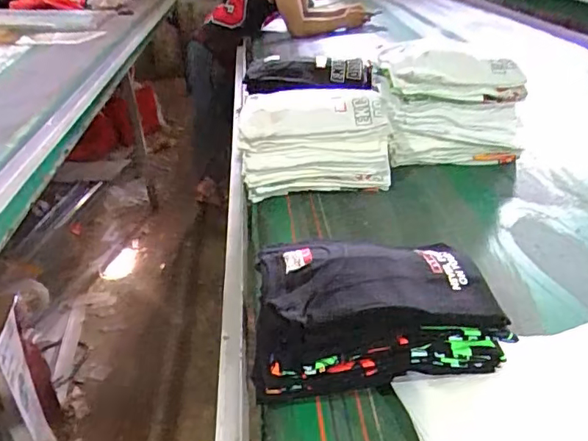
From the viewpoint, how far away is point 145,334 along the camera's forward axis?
6.599ft

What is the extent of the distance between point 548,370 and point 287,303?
12.64 inches

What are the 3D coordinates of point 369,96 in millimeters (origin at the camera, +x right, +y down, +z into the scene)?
(156, -257, 1106)

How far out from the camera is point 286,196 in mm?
1080

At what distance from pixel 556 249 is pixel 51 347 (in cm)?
176.9

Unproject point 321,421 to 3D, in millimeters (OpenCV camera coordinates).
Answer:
(31, 230, 609)

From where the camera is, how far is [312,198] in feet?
3.529

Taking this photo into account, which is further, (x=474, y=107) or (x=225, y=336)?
(x=474, y=107)

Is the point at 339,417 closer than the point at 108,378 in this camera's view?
Yes

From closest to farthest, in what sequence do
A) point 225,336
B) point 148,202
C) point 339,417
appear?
point 339,417 → point 225,336 → point 148,202

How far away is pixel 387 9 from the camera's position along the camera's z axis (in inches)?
102.35

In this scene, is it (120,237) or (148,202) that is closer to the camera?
(120,237)

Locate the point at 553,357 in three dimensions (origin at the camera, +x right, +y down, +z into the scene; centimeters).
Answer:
(31.5, 16.6, 64.6)

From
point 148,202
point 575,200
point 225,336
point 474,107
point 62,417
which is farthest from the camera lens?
point 148,202

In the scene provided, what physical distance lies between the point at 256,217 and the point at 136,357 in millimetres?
1065

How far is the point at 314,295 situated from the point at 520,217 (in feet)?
1.709

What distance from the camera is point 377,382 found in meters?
0.615

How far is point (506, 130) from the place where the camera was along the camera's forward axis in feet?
3.563

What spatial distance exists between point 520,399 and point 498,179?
585mm

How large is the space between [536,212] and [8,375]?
1.255 metres

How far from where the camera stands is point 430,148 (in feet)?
3.688

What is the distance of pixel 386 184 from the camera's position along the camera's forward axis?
42.80 inches

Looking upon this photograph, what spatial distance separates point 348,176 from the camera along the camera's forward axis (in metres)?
1.069
